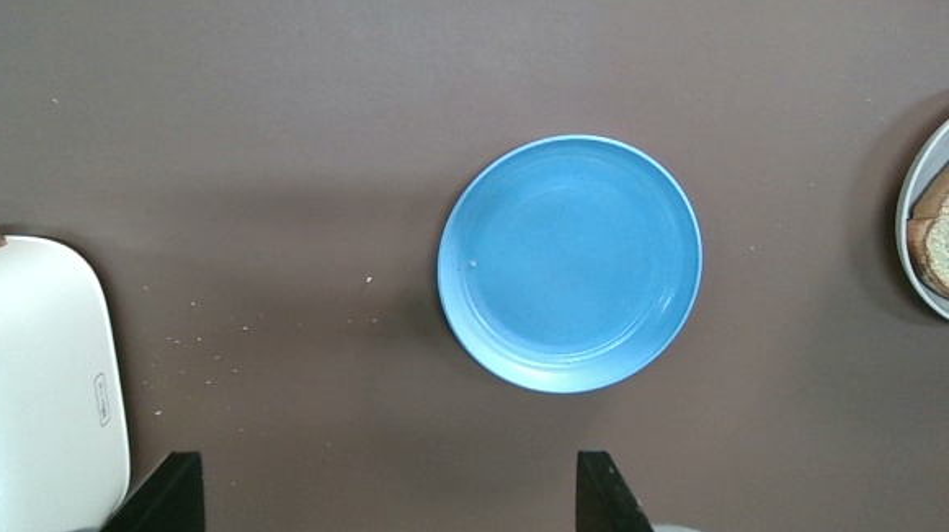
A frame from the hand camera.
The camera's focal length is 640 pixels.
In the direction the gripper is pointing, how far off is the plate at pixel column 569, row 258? 32.5 centimeters
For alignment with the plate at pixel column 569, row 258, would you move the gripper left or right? right
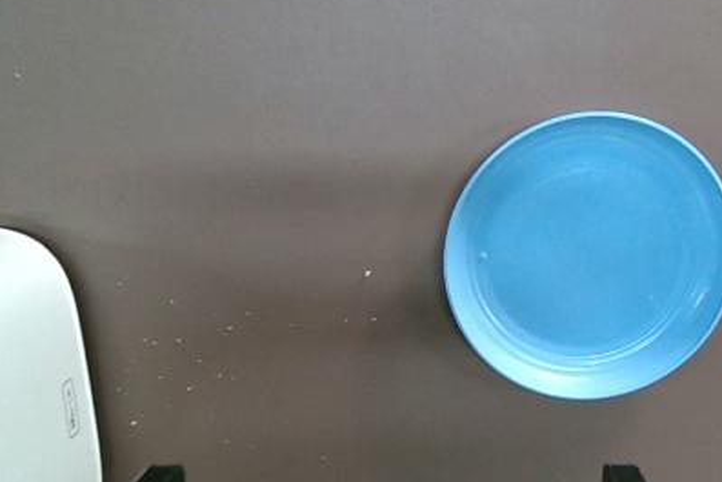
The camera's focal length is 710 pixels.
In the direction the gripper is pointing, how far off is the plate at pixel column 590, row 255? 32.6 centimeters
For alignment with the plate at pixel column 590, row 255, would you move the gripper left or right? right
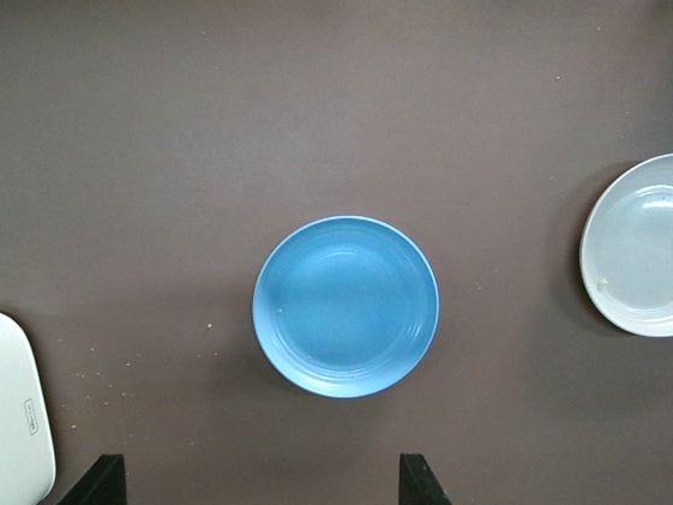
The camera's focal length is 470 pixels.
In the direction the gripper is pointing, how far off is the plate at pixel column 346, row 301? 35.2 centimeters
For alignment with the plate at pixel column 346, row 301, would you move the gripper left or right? right
